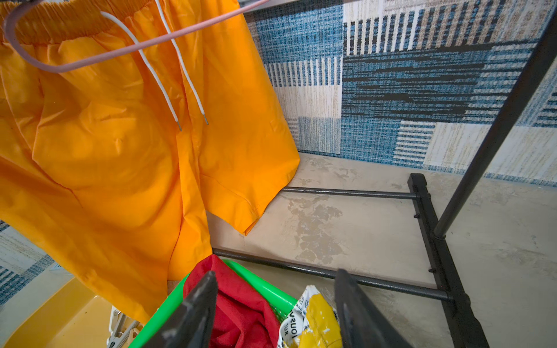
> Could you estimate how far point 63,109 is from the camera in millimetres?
247
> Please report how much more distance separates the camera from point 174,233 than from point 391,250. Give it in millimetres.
58
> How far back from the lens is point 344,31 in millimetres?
421
